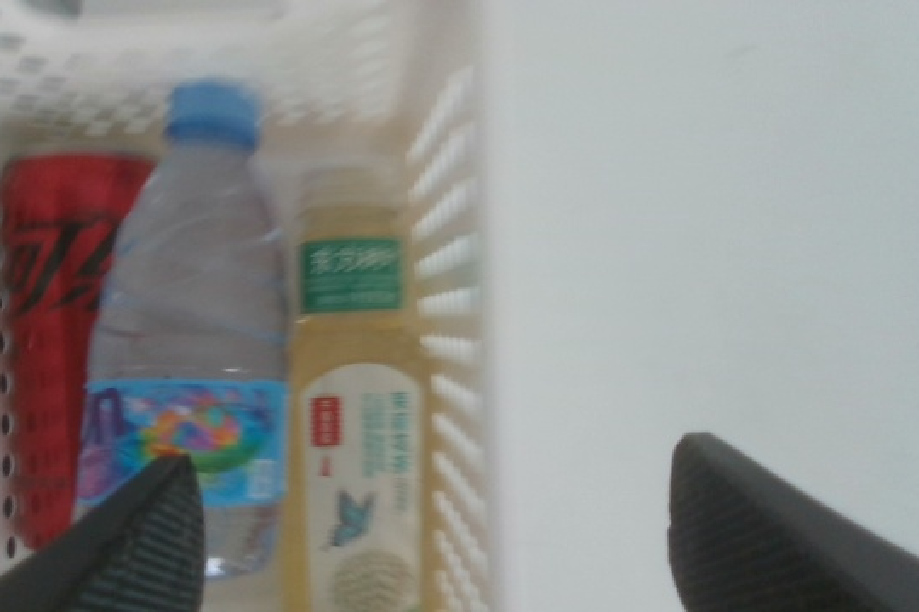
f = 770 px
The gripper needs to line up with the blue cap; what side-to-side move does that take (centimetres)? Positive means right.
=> -6.9
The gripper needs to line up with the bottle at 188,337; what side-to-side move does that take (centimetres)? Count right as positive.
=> -7.0
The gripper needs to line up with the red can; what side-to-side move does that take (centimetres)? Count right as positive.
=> -12.5
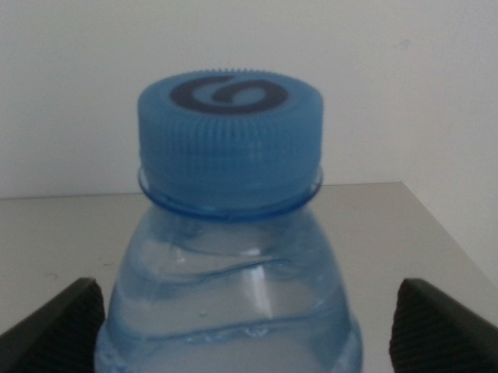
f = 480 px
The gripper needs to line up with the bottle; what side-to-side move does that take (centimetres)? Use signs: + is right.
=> -0.5
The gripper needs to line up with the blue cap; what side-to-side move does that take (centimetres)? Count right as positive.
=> -0.3
